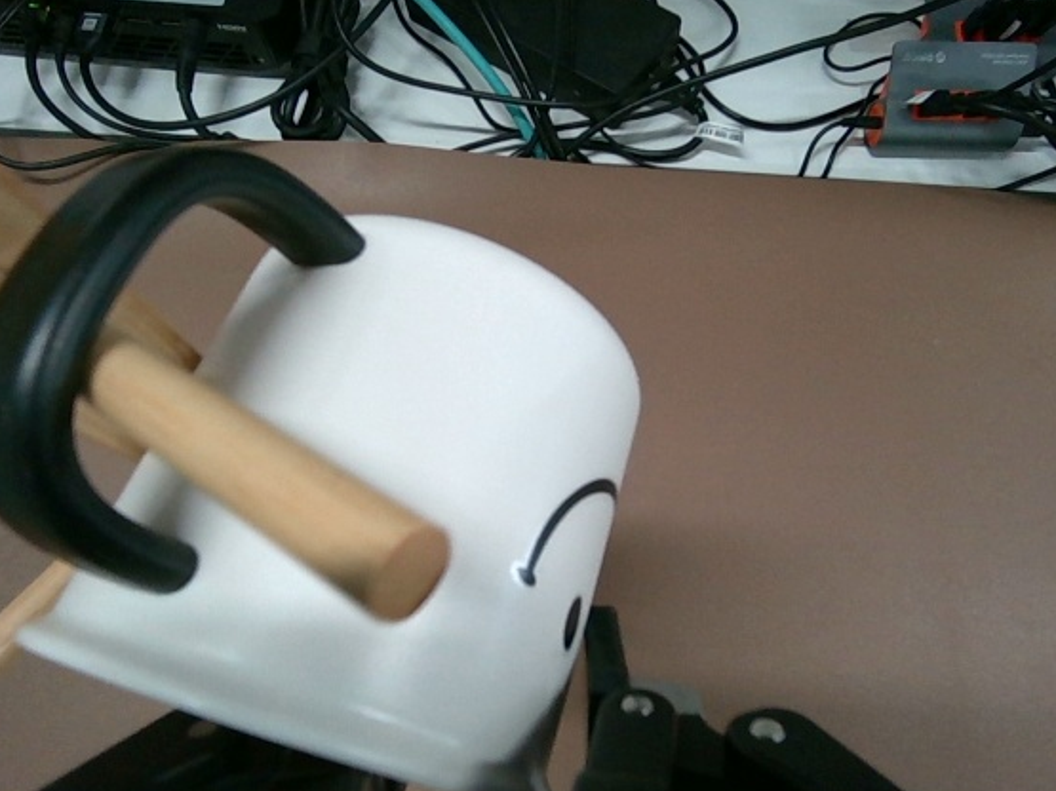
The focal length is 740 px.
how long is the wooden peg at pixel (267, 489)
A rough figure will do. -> 4 centimeters
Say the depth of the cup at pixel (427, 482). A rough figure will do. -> 11 centimeters
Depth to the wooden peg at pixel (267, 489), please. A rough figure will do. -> 8 centimeters
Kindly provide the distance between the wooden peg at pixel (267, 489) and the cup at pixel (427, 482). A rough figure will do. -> 3 centimeters
